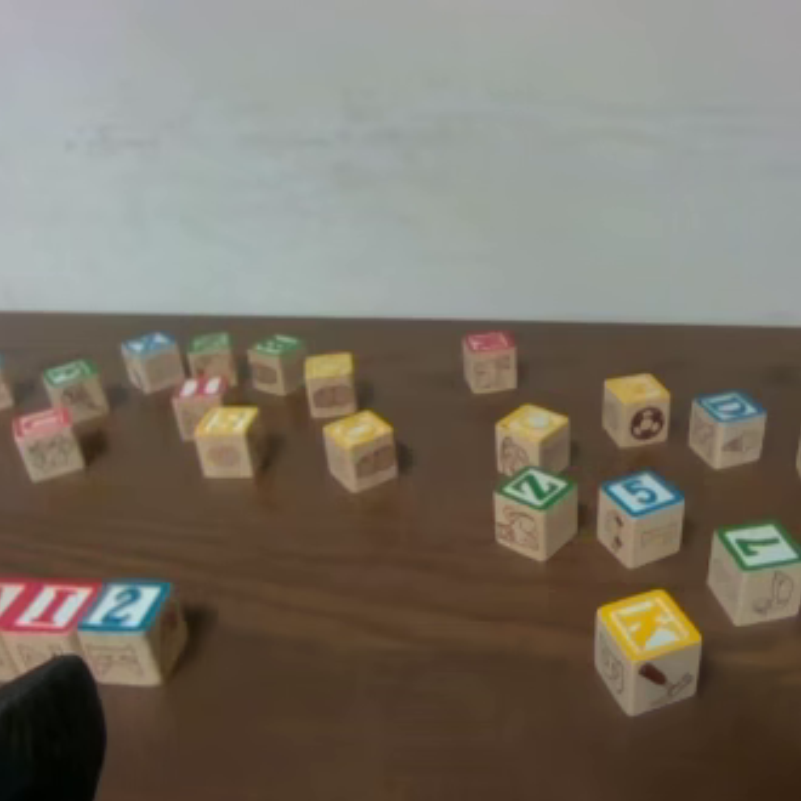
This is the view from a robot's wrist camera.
Question: From this vantage point, how far off is the block @ x=644, y=639?
Answer: Approx. 29.3 centimetres.

Question: In the real world, how wide is the block @ x=644, y=639?
Answer: Approx. 4.3 centimetres.

